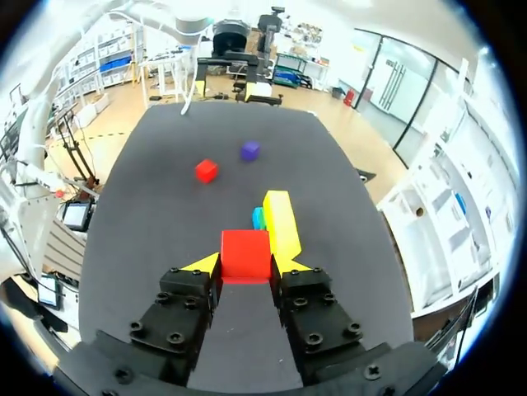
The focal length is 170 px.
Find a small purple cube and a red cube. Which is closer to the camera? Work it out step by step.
Small purple cube: at (251, 148), depth: about 39.1 cm
Red cube: at (207, 168), depth: about 33.1 cm
Depths: 33.1 < 39.1
Closer: red cube
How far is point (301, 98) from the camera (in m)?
2.904
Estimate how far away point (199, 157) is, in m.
0.388
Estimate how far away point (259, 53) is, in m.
1.755
